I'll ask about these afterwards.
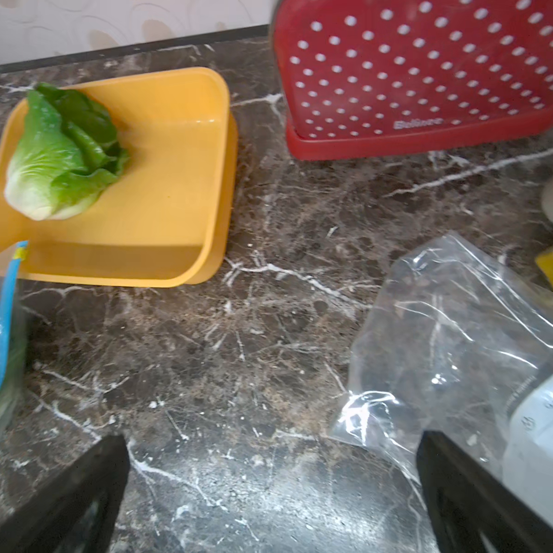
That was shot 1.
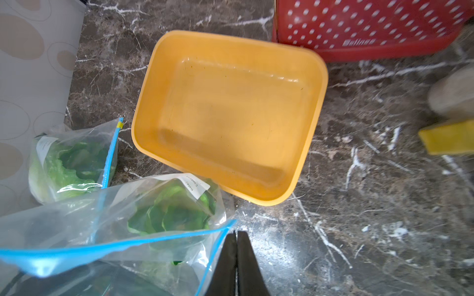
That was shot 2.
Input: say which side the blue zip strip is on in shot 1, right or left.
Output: Left
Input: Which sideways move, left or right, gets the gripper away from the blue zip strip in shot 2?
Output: Right
